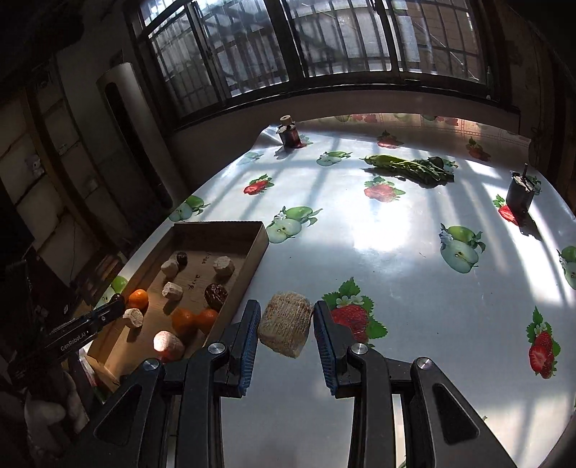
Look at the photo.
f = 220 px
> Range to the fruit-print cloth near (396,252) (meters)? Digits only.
0.255
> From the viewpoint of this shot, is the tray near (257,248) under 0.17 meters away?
No
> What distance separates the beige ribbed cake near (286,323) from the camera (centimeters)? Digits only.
10.2
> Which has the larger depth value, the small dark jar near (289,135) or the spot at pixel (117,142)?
spot at pixel (117,142)
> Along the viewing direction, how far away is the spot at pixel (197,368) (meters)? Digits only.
0.065
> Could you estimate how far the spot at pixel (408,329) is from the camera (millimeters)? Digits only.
185
